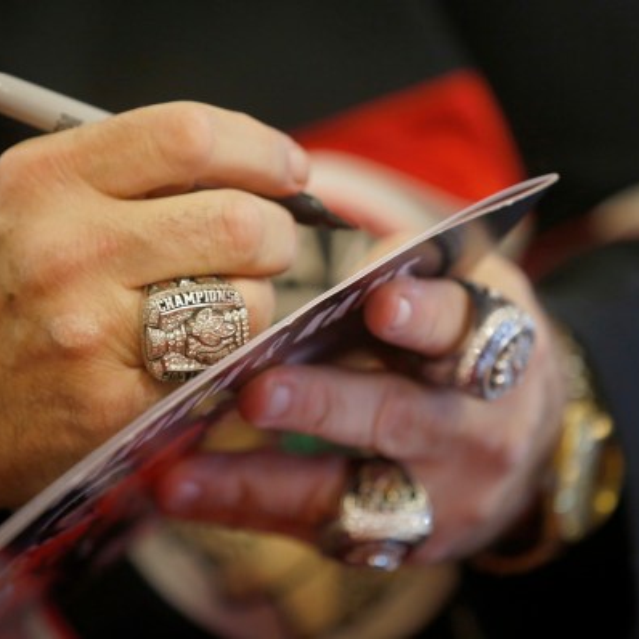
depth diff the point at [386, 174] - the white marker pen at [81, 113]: 0.20 m
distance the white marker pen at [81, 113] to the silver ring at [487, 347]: 0.13 m
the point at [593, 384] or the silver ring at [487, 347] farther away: the point at [593, 384]
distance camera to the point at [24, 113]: 0.39 m
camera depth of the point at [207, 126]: 0.37 m
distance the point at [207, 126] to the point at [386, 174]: 0.24 m
